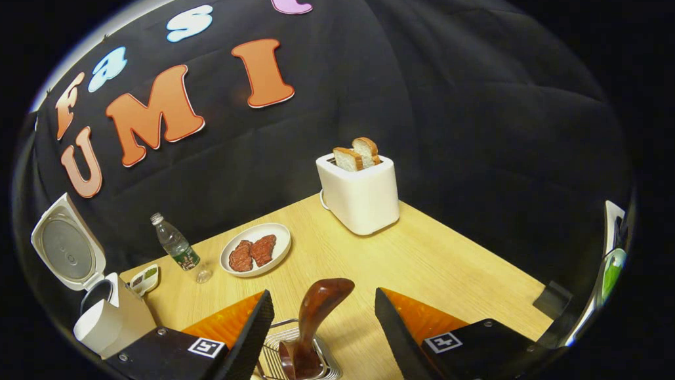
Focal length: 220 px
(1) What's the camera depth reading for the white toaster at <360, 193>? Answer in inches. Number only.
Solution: 15.5
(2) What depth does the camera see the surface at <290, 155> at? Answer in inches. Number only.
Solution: 28.3
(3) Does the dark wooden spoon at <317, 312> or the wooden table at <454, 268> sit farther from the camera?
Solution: wooden table
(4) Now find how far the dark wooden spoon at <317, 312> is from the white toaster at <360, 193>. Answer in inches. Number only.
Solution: 11.7
